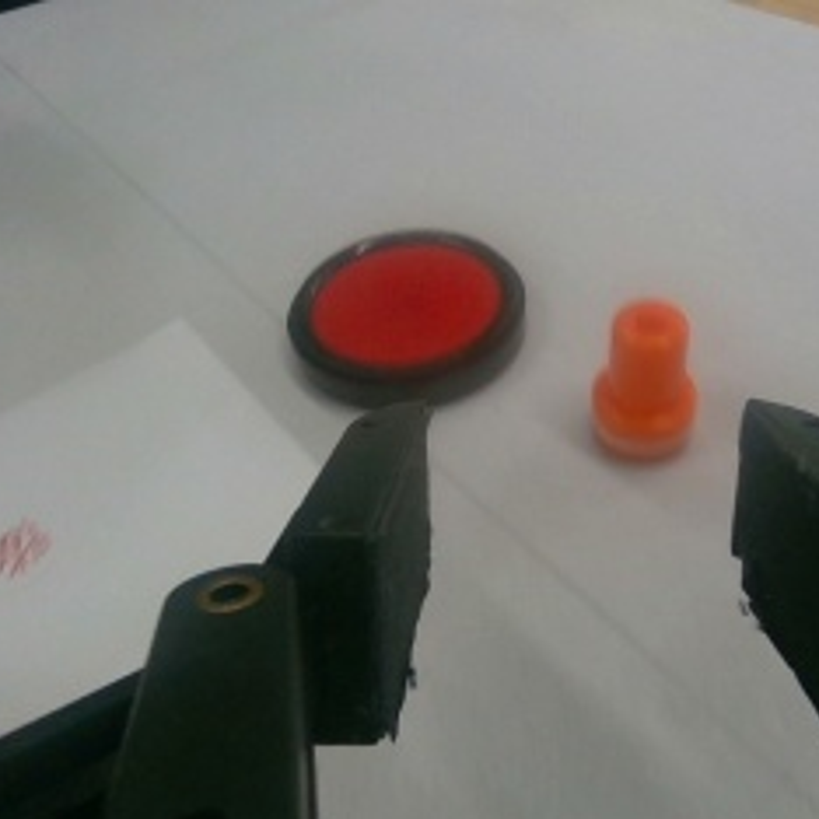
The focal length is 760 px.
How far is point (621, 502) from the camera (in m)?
0.185
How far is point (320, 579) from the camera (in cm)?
7.2
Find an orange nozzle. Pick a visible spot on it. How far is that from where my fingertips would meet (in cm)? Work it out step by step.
Where the fingertips would meet: at (576, 463), depth ≈ 11.2 cm
Orange nozzle: at (645, 397), depth ≈ 18.2 cm
Ahead = object depth − fingertip depth = 18.2 − 11.2 = 7.0 cm
Right of the fingertips ≈ 2.2 cm
Down from the fingertips ≈ -1.2 cm
Total distance = √(ahead² + right² + down²) = √(7.0² + 2.2² + (-1.2)²) = 7.4 cm
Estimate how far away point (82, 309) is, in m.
0.250
